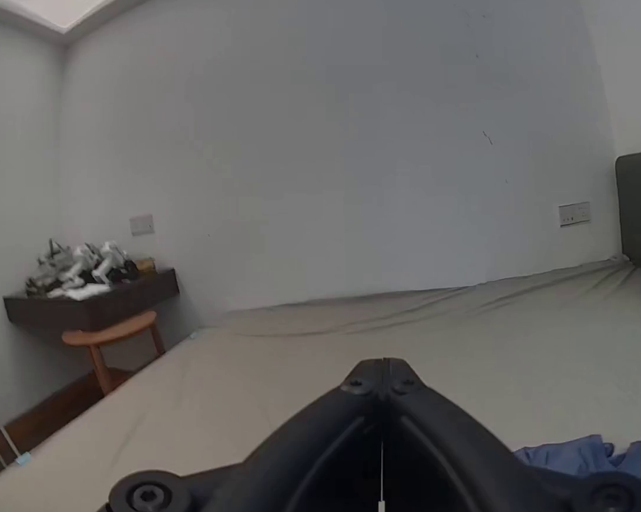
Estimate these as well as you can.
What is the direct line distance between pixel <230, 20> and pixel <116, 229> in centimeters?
131
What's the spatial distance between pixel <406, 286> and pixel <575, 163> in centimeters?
98
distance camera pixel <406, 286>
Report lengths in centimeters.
145
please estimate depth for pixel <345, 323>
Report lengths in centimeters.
123
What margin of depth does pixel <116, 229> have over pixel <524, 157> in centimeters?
53
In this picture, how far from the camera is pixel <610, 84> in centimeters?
100
